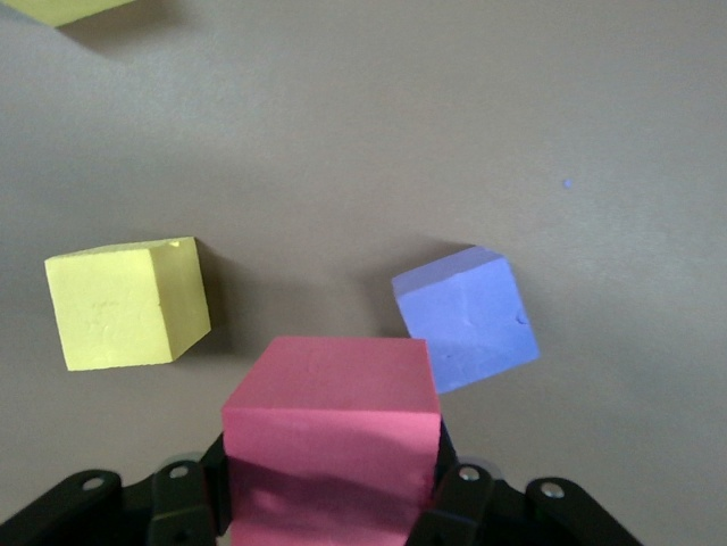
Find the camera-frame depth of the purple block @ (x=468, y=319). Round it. ~23 cm.
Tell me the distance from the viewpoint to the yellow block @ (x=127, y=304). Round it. ~23 cm.
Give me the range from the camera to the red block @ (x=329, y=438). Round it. ~12 cm.
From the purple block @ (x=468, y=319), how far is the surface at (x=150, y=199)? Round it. ~21 cm.
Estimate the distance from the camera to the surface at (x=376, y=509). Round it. ~12 cm.
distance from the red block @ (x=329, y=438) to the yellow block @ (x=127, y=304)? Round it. ~17 cm.
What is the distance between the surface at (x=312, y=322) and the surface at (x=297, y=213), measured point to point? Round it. ~7 cm.
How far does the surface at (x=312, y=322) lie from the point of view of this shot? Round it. ~29 cm.
